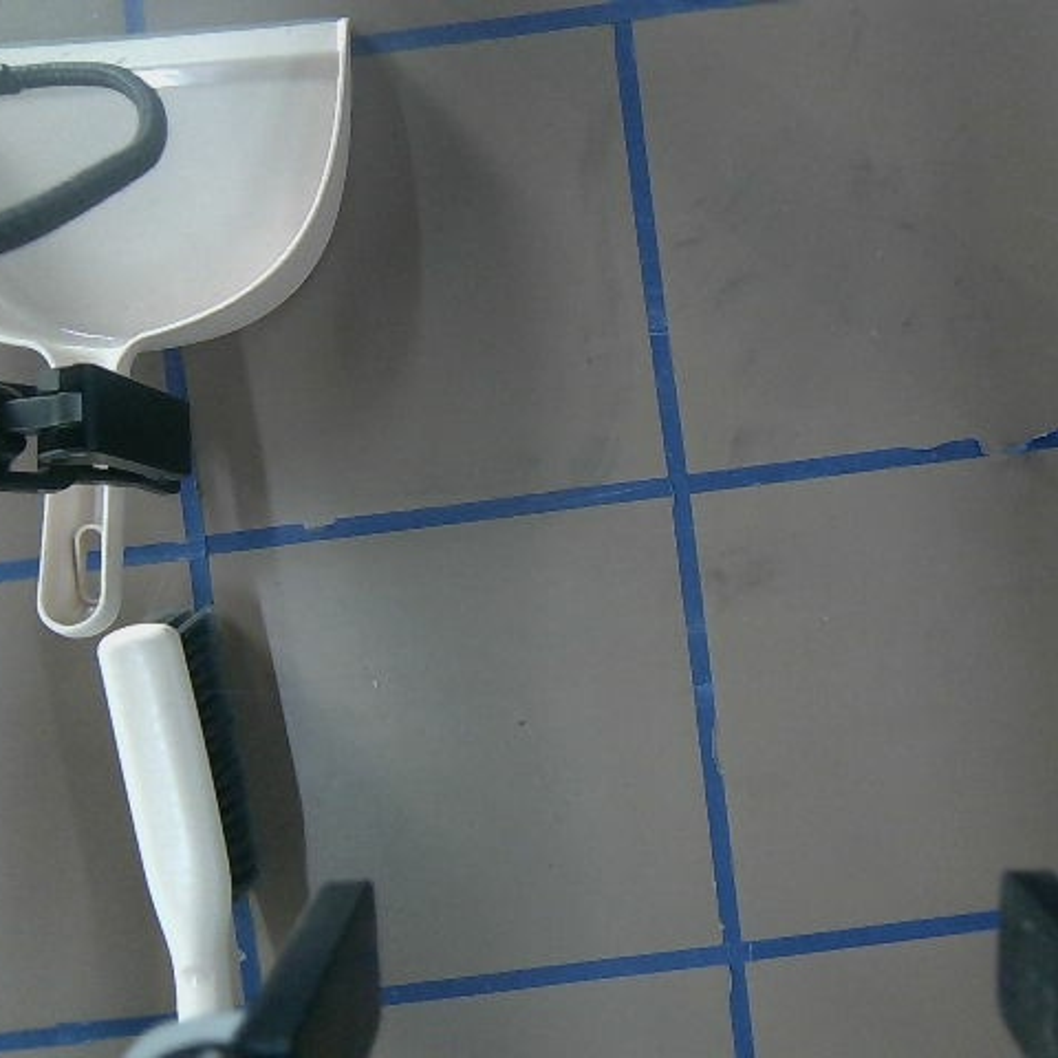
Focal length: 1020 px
Prompt: How long is the handle at (x=157, y=732) from one end to the other in mm? A rough figure will do. Tell me briefly.
Response: That's around 177mm.

